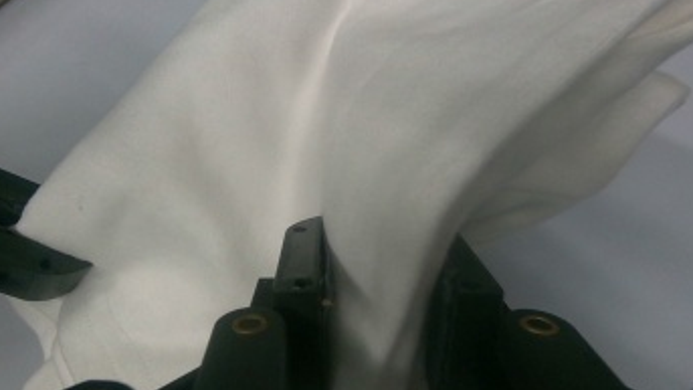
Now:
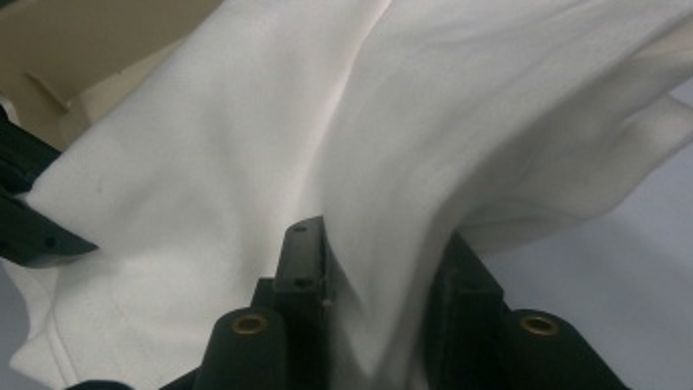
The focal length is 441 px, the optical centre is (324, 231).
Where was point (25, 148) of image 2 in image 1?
moved
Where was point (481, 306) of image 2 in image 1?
on the gripper
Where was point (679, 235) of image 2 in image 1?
out of view
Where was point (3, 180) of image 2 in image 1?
moved
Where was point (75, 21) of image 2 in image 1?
out of view
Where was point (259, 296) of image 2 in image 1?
on the gripper
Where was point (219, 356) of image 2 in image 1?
on the gripper
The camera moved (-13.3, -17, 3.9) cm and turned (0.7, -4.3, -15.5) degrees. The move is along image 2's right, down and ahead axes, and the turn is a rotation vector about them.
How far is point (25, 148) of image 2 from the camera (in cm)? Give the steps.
In image 1: it moved, so can't triangulate
Estimated depth ≈ 11.4 cm
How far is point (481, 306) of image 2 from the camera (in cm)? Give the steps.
In image 1: it moves with the camera, so can't triangulate
Estimated depth ≈ 7.1 cm
